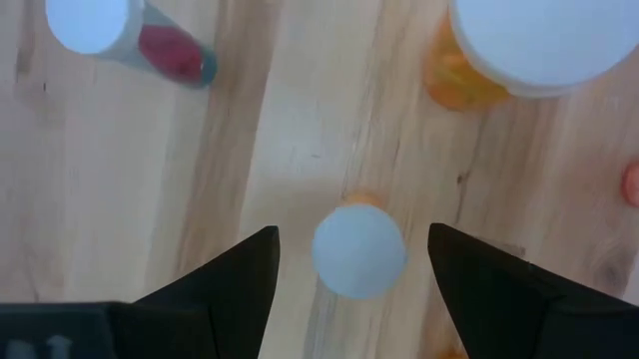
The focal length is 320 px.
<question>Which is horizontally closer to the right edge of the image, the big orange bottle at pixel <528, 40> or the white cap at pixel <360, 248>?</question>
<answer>the big orange bottle</answer>
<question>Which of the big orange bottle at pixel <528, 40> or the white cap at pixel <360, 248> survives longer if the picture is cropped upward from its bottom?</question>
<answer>the big orange bottle</answer>
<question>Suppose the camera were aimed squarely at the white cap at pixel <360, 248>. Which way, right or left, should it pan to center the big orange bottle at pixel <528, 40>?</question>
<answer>right</answer>
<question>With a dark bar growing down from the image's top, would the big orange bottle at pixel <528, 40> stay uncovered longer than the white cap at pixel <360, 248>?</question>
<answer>no</answer>
